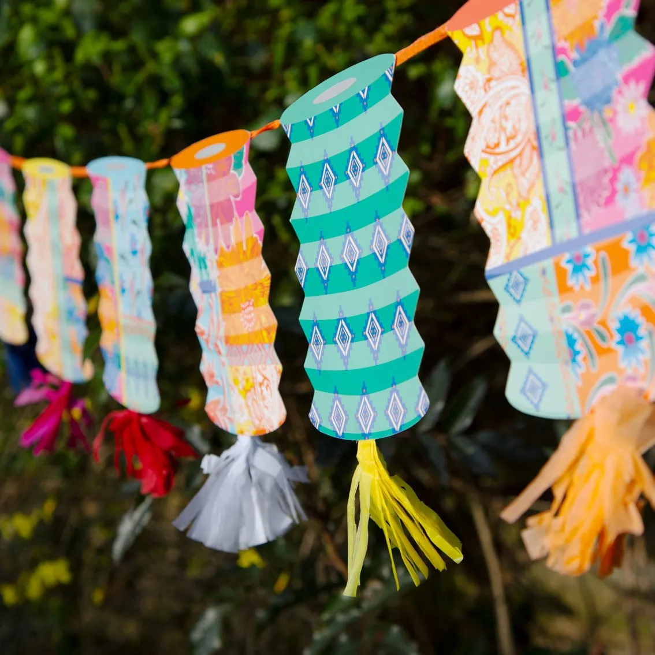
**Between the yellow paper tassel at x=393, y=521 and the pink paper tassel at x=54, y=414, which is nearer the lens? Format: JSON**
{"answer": "yellow paper tassel"}

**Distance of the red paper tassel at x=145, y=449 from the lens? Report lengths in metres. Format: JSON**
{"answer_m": 0.776}

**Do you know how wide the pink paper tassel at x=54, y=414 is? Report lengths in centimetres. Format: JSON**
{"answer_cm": 7.1}

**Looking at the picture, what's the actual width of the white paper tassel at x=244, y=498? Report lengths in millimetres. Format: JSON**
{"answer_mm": 83}

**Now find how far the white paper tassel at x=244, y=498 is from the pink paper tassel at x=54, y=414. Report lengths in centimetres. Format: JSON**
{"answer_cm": 24.0}

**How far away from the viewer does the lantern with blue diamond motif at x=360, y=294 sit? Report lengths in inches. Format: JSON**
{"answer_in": 24.4}

